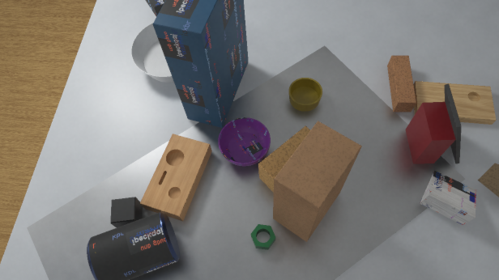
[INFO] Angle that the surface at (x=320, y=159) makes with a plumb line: 90°
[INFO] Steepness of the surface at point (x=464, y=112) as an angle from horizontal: 0°
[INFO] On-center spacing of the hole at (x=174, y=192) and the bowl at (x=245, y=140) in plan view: 13.7 centimeters
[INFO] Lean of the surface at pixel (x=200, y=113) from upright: 0°
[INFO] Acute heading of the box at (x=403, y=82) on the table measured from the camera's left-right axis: 87°
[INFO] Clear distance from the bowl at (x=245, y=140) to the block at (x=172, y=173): 1.4 centimeters
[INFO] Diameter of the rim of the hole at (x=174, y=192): 1.9 centimeters
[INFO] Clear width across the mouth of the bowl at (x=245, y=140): 8.0 centimeters
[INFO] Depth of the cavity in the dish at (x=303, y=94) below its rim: 2.0 centimeters
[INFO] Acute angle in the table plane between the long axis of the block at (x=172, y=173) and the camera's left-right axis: 72°
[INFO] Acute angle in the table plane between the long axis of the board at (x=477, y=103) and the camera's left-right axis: 7°
